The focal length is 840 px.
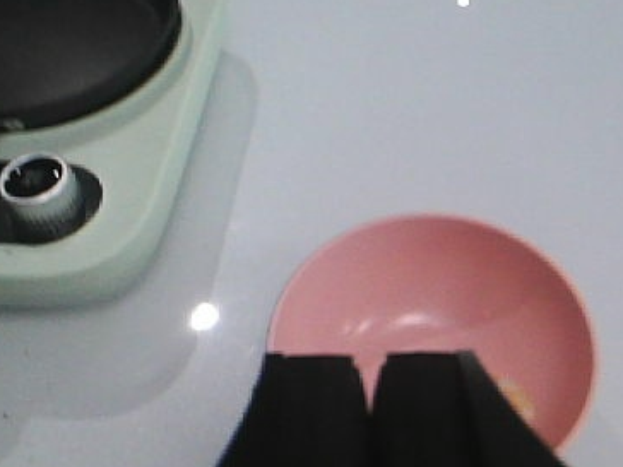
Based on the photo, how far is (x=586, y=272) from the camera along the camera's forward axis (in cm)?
43.2

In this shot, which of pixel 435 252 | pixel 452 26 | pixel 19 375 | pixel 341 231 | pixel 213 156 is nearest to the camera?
pixel 435 252

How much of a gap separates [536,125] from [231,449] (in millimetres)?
438

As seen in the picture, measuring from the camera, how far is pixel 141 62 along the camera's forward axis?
0.46m

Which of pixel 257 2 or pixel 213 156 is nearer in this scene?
pixel 213 156

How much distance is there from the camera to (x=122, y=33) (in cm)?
48.5

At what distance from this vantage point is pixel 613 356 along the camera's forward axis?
0.40 metres

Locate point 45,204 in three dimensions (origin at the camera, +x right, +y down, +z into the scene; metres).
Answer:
(-0.120, -0.013, 0.388)

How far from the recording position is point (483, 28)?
55.8 cm

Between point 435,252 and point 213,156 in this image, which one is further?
point 213,156

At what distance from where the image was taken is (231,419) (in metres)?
0.40

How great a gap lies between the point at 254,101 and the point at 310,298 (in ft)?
0.63

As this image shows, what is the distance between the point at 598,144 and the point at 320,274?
0.21 metres

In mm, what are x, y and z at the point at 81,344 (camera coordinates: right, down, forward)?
(-114, 55, 429)

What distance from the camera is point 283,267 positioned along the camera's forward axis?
449 mm

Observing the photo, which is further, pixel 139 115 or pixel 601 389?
pixel 139 115

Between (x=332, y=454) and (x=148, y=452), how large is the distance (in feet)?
1.04

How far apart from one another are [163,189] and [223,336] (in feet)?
0.26

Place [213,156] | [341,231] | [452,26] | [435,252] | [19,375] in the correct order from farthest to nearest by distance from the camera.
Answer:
[452,26]
[213,156]
[341,231]
[19,375]
[435,252]

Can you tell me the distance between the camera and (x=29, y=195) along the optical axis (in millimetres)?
387

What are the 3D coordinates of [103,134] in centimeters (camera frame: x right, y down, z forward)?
(-10.6, -5.1, 43.5)

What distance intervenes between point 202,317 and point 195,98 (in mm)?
122

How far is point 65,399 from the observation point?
1.350 ft
